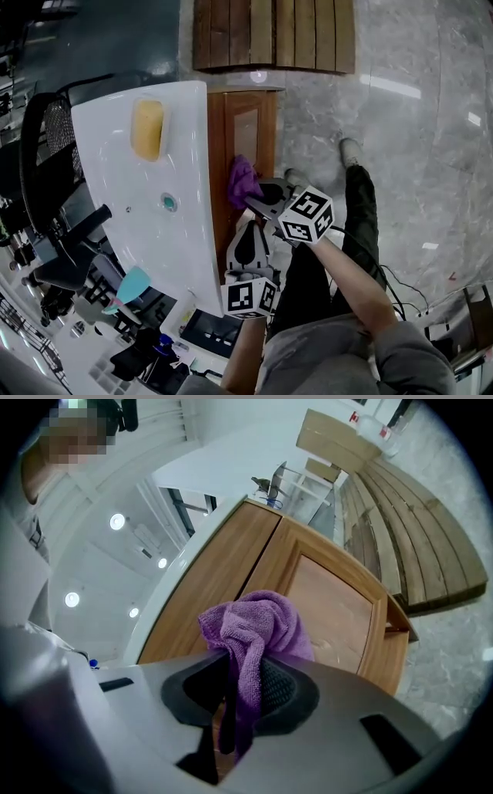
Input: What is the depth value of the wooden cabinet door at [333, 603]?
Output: Approximately 147 millimetres.
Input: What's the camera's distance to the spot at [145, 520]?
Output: It's 3263 millimetres away.
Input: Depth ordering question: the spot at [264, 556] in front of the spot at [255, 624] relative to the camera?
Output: No.
